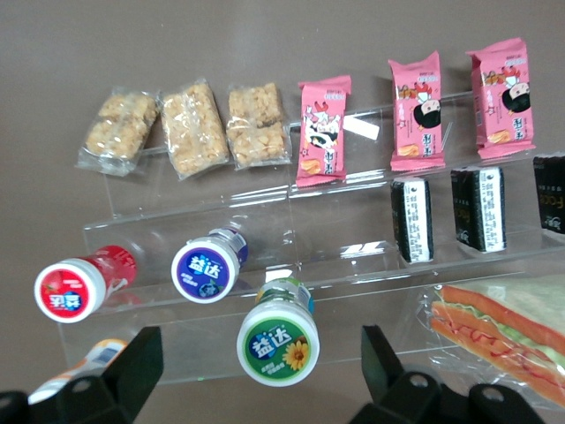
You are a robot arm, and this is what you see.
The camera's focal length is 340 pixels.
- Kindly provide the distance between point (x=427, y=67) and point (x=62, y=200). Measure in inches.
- ~19.3 inches
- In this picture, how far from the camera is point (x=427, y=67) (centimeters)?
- ~36.2 centimeters
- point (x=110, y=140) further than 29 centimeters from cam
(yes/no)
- yes
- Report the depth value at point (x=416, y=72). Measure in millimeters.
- ~359 millimeters
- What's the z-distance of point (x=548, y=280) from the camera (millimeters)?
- ~269 millimeters
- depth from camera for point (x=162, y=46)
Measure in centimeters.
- ~43.6 centimeters
